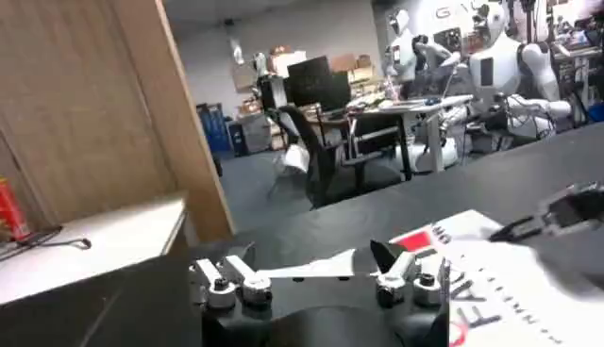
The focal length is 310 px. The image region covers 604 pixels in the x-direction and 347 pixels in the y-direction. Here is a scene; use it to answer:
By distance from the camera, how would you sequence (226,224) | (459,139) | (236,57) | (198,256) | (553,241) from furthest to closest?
(236,57) → (459,139) → (226,224) → (198,256) → (553,241)

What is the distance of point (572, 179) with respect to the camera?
1.686ft

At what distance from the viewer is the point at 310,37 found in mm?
5906

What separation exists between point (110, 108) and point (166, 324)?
44.19 inches

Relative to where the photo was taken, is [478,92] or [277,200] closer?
[478,92]

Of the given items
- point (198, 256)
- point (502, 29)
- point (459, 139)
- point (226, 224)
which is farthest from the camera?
point (459, 139)

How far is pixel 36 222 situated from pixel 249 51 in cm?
532.2

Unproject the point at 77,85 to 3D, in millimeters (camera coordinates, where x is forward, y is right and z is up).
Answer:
(1209, -869, 347)

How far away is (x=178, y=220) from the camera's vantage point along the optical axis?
3.066ft

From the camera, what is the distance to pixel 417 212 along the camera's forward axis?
54.5cm

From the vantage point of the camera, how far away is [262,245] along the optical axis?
0.578 m

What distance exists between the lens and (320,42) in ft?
19.538

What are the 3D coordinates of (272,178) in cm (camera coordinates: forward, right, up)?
(419.0, -37.0, -6.5)

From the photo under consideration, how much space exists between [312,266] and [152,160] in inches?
43.27

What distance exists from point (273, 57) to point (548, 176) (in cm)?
593.3

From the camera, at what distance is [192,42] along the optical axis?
5856 mm

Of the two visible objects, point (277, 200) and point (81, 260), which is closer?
point (81, 260)

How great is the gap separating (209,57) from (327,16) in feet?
7.657

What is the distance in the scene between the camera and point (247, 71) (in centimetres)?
601.0

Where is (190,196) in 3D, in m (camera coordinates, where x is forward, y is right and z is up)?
(1.253, -0.442, -0.092)

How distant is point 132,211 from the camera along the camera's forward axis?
1.120 m

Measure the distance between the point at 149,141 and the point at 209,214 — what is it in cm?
43.1

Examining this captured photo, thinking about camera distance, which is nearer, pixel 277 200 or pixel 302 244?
pixel 302 244
